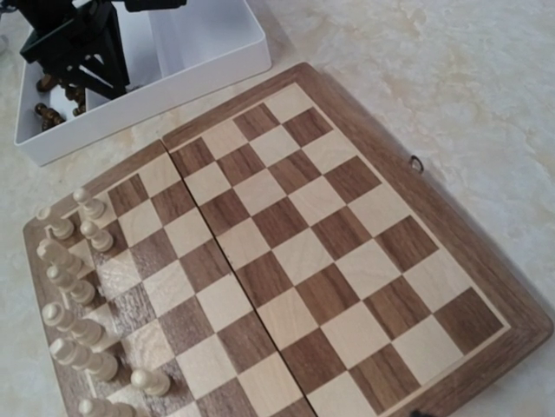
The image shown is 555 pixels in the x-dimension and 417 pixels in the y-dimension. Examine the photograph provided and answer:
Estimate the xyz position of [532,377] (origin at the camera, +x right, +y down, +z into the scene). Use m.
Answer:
(0.158, 0.103, 0.237)

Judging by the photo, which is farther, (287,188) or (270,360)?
(287,188)

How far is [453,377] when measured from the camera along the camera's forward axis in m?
0.226

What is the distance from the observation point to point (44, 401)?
291 mm

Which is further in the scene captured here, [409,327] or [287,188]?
[287,188]

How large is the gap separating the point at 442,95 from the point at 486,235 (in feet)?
0.449

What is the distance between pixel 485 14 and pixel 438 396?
37.4 centimetres

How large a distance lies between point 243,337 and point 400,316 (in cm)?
9.5

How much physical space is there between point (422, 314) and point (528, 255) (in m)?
0.095

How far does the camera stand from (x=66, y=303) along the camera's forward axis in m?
0.302

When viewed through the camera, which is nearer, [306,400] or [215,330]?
[306,400]

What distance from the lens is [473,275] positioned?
0.254m

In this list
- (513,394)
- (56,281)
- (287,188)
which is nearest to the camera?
(513,394)

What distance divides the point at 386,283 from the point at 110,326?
184 mm

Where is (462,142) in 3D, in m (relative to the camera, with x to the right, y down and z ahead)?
(0.150, -0.053, 0.333)

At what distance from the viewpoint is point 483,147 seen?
32.7 cm

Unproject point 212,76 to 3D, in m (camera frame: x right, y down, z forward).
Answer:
(-0.058, -0.124, 0.404)

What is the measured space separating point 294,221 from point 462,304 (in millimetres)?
121

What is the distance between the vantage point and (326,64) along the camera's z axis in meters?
0.408

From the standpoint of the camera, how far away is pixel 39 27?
335 millimetres

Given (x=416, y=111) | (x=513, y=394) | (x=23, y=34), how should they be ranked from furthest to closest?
(x=23, y=34) → (x=416, y=111) → (x=513, y=394)

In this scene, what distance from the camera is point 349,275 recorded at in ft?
0.888

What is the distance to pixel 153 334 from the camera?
276 mm
